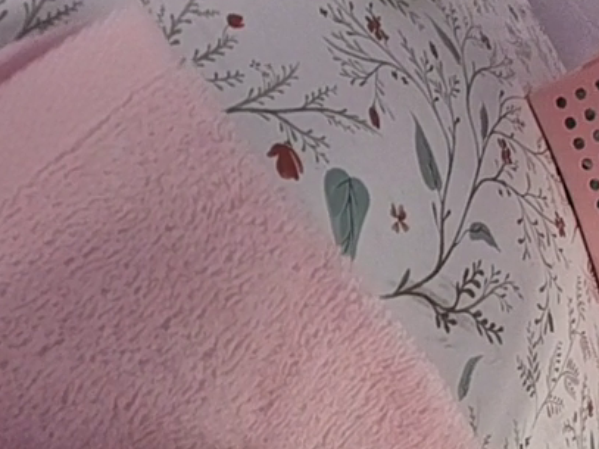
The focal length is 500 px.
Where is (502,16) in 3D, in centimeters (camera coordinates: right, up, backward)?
(16.4, 16.5, -35.7)

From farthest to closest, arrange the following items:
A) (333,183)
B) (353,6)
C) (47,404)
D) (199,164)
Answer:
(353,6), (333,183), (199,164), (47,404)

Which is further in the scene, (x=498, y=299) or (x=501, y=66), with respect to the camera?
(x=501, y=66)

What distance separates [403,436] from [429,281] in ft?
0.194

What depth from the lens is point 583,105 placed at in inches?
11.56

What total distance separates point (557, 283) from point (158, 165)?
237 millimetres

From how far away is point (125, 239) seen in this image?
4.12 inches

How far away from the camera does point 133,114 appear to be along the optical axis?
0.377ft

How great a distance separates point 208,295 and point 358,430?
2.10 inches

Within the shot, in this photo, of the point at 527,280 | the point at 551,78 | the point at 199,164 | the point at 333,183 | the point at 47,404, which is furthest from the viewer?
the point at 551,78

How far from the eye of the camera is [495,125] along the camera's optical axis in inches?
10.20

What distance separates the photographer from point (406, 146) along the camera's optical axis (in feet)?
0.612

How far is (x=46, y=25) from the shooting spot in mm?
101

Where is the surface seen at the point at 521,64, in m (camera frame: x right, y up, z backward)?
(0.170, 0.122, -0.344)

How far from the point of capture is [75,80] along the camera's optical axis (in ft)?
0.347

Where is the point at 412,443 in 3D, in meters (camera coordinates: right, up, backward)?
(0.033, -0.060, -0.128)

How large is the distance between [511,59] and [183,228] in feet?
1.002

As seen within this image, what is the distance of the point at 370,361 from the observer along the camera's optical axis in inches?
5.31

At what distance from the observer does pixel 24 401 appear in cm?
8.0

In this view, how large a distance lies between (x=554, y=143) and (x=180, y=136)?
0.285m

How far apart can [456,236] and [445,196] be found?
1.6 centimetres

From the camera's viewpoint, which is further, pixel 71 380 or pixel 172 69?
pixel 172 69

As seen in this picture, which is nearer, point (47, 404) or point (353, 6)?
point (47, 404)
